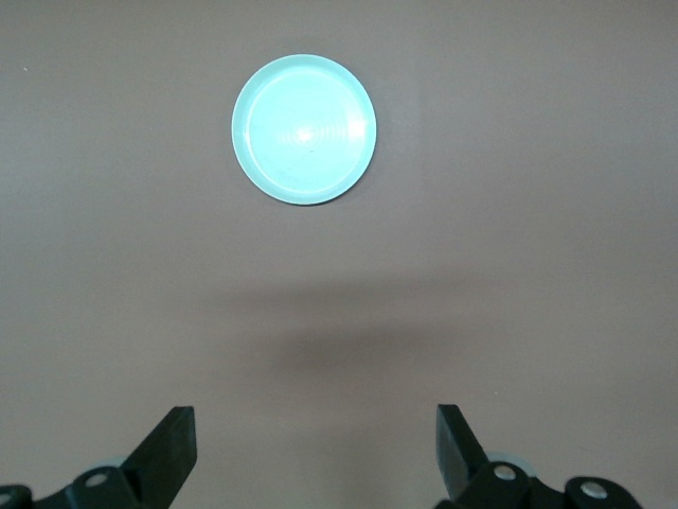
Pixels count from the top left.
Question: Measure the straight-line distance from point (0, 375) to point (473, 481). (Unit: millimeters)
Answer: About 743 mm.

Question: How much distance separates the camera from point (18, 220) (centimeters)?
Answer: That's 56.0 cm.

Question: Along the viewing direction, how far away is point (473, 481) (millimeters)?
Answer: It's 105 mm away.

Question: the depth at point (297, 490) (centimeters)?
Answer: It's about 61.6 cm away.

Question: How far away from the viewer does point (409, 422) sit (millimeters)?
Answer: It's 591 mm away.

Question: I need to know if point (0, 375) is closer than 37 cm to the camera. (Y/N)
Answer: N

